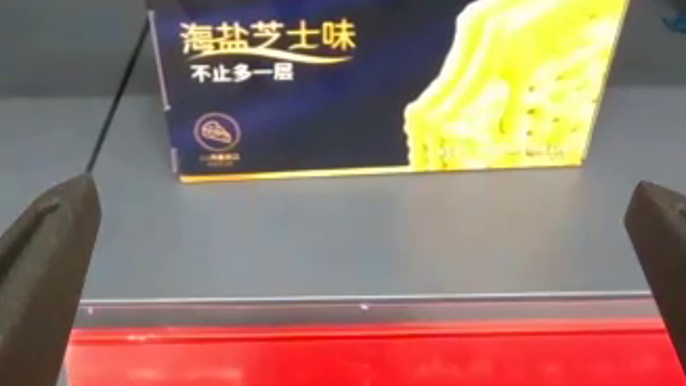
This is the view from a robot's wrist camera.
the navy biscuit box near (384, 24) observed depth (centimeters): 24.7
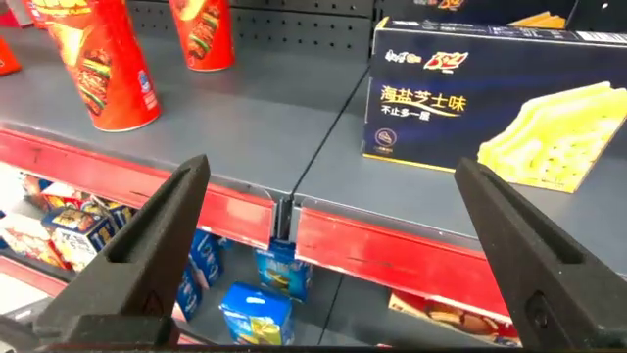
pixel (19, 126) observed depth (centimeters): 33.7
